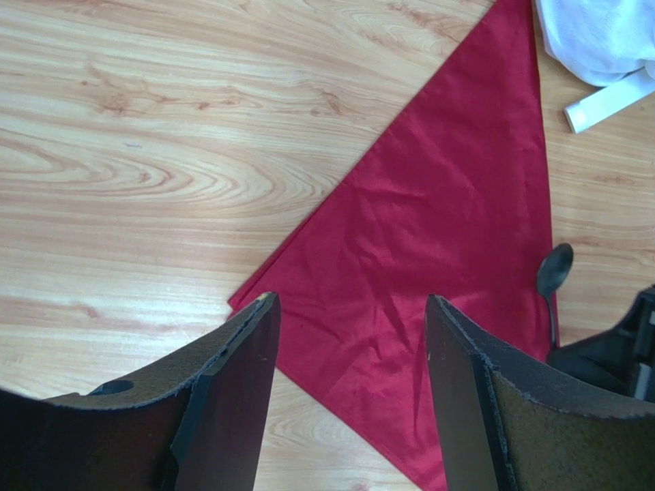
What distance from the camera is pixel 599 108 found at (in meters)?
0.454

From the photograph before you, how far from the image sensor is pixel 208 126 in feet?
1.261

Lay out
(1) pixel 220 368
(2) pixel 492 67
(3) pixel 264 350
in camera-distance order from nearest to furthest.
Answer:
(1) pixel 220 368 < (3) pixel 264 350 < (2) pixel 492 67

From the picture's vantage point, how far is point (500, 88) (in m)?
0.452

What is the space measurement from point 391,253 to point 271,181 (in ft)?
0.418

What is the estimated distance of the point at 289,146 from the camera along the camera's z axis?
0.399 m

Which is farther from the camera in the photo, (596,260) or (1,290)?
(596,260)

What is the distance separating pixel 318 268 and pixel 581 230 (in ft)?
0.964

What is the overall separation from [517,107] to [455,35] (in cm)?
9.8

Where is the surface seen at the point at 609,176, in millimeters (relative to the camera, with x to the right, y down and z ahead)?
(317, -78, 476)

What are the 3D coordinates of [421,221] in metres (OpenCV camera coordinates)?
(0.091, -0.023, 0.420)

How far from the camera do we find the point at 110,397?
65mm

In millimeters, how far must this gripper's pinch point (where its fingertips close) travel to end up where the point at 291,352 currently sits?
248

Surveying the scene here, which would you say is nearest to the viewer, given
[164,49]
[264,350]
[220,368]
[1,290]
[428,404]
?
[220,368]

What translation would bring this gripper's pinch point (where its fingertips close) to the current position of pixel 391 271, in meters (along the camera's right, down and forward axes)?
(0.051, 0.003, 0.261)

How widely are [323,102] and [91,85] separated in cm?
19.1

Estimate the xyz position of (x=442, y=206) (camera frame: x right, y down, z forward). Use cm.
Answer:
(11.2, -3.8, 42.6)

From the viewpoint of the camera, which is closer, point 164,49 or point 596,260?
point 164,49

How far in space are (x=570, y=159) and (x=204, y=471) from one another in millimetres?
501

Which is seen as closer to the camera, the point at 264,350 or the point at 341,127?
the point at 264,350

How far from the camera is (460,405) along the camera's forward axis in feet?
0.324

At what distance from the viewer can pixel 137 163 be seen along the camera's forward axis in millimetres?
370

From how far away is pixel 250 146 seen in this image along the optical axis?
39.1 cm

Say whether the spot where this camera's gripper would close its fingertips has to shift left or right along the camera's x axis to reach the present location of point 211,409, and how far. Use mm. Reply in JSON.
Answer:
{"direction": "left", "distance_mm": 29}

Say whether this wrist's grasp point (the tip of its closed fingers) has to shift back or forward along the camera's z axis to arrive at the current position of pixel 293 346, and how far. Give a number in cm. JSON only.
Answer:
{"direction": "forward", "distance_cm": 23.5}

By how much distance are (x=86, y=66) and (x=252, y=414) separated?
0.362 m

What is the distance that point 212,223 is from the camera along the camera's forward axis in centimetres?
37.9
